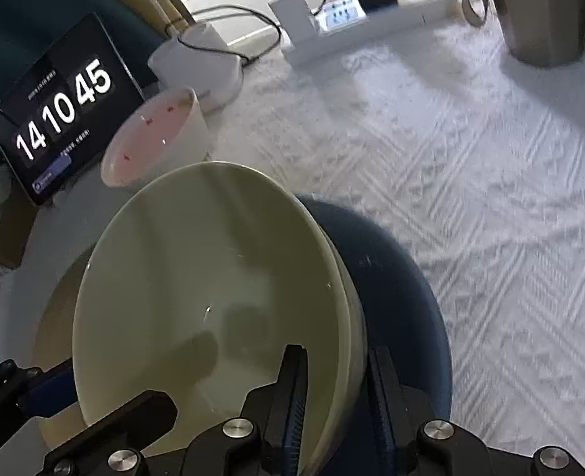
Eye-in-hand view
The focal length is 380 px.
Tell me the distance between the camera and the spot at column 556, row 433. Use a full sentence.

The picture puts the spot at column 556, row 433 at a depth of 133 mm.

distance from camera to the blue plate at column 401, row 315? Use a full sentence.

The blue plate at column 401, row 315 has a depth from the camera of 124 mm.

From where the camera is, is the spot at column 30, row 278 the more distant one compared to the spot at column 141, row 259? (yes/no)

yes

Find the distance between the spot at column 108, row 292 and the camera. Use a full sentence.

From the lens, the spot at column 108, row 292 is about 150 mm away.

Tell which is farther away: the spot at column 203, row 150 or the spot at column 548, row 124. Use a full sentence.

Ranking the spot at column 203, row 150 and the spot at column 548, row 124 by depth, the farther comes out as the spot at column 203, row 150.

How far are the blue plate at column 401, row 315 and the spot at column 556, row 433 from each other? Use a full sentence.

In the real scene, the blue plate at column 401, row 315 and the spot at column 556, row 433 are separated by 111 mm, point to point.

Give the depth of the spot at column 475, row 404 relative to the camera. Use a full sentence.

In this image, the depth of the spot at column 475, row 404 is roughly 161 mm.

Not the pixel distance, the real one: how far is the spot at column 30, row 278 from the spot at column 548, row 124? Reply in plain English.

Straight-line distance, the spot at column 30, row 278 to the spot at column 548, row 124: 604 mm.

